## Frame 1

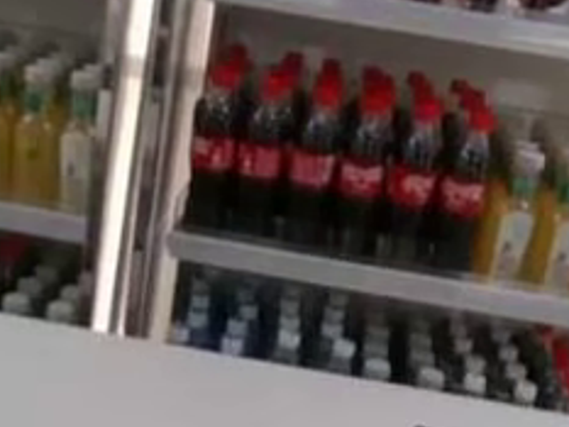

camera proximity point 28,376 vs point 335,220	point 28,376
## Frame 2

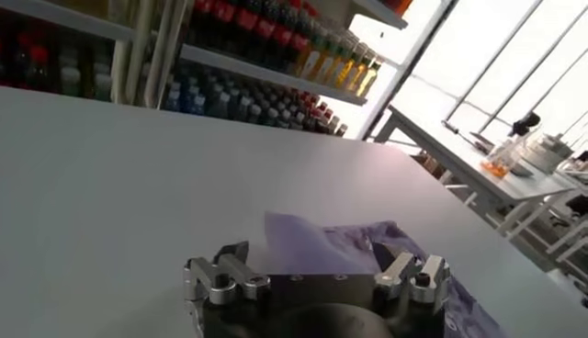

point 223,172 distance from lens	34 cm
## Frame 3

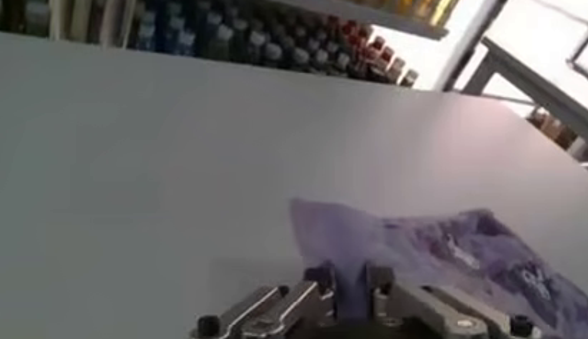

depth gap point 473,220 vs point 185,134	5 cm
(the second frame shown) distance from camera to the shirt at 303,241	29 cm
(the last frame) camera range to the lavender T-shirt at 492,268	33 cm
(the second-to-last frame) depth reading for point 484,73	311 cm
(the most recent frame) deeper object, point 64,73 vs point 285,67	point 285,67
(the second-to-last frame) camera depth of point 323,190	42 cm
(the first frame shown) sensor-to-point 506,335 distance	133 cm
